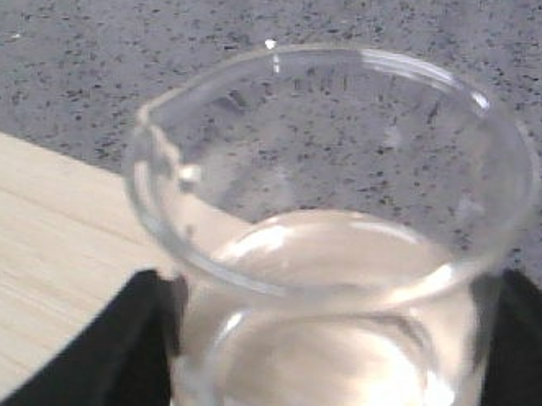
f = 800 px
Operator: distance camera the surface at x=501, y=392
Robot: About 11 cm
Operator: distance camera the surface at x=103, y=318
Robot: About 10 cm
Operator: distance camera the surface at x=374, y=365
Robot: About 13 cm
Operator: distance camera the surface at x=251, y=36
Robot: About 29 cm
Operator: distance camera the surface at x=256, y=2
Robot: About 31 cm
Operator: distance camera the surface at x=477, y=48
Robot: About 28 cm
